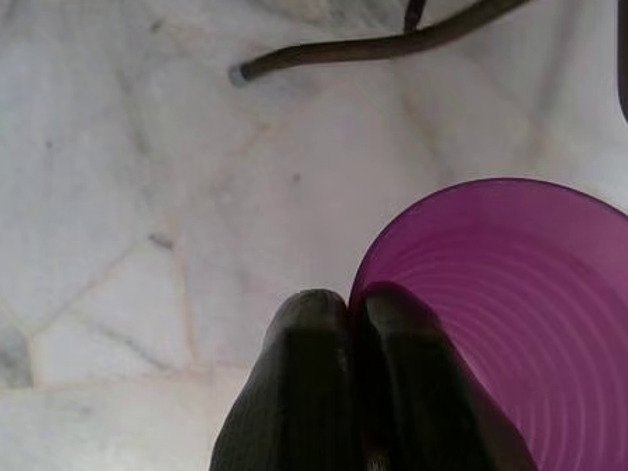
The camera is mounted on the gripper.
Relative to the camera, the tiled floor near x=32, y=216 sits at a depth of 71.7 centimetres.
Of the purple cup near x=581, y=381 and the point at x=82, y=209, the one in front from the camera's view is the purple cup near x=581, y=381.
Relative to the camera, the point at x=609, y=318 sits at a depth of 13.1 centimetres.
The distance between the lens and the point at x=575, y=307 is 13.5 centimetres.
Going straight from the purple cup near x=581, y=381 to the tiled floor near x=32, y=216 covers 72.0 centimetres.
